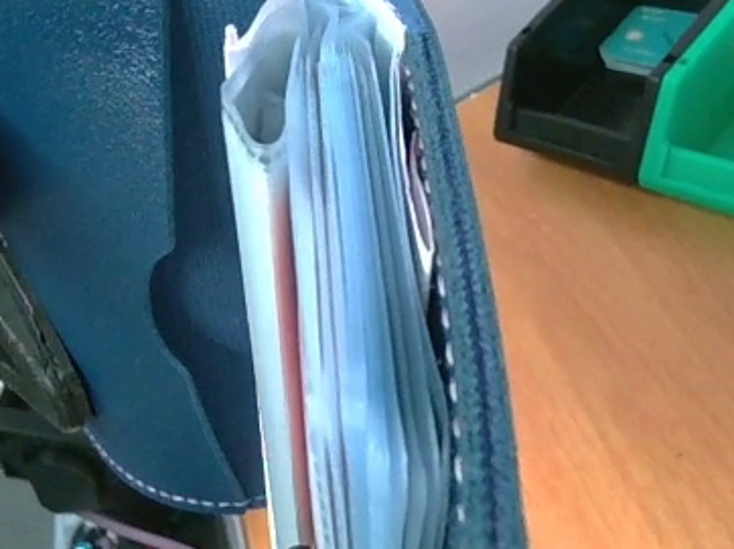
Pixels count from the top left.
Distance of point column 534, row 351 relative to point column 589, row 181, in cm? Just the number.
14.3

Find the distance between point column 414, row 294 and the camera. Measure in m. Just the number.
0.078

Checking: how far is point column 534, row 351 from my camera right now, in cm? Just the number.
48.3

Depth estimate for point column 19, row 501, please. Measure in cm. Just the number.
57.0

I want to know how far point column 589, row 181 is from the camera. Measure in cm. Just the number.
55.5

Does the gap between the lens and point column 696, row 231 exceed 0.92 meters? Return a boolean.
False

